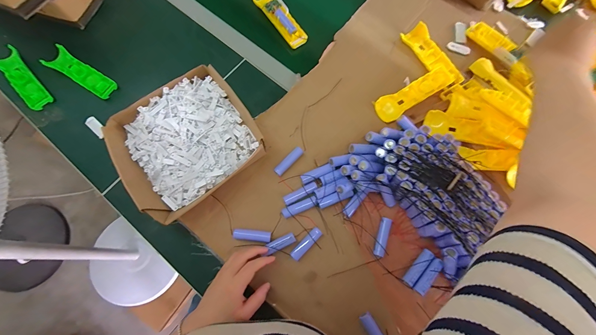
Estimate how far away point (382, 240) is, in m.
0.441
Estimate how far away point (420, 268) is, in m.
0.425
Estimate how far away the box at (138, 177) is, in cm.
48.7
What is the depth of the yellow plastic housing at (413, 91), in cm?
53.0
